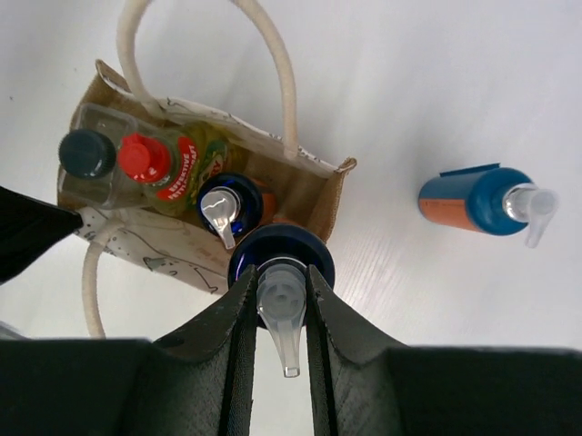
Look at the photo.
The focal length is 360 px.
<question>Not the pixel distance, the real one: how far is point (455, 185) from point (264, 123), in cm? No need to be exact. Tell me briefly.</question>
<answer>Estimated: 22 centimeters.</answer>
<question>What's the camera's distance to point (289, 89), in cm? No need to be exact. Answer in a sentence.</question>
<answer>It's about 22 centimeters away.</answer>
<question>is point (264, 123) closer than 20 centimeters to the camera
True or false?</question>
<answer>false</answer>
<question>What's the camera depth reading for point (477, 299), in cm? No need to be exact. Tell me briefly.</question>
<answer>Maybe 43 centimeters.</answer>
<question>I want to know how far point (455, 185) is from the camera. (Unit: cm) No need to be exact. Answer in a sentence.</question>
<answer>It's 32 centimeters away.</answer>
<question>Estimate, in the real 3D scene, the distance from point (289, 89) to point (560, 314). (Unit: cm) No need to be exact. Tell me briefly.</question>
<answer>Just about 43 centimeters.</answer>
